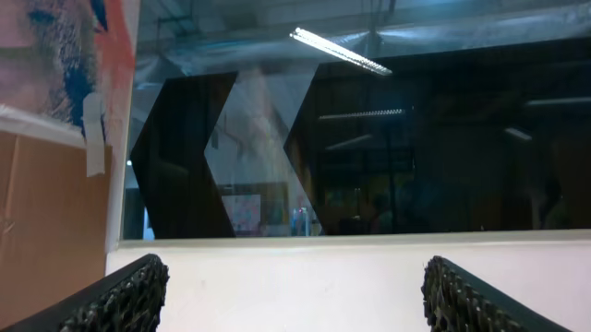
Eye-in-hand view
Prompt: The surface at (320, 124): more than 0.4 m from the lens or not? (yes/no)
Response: yes

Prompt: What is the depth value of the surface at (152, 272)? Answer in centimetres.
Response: ~8.8 cm

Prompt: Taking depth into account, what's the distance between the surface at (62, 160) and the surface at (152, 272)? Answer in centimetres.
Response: ~64.3 cm

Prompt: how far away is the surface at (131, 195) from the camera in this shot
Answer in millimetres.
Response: ~735 mm

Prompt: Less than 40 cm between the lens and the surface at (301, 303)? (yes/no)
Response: no

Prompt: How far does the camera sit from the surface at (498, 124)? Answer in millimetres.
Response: ~648 mm

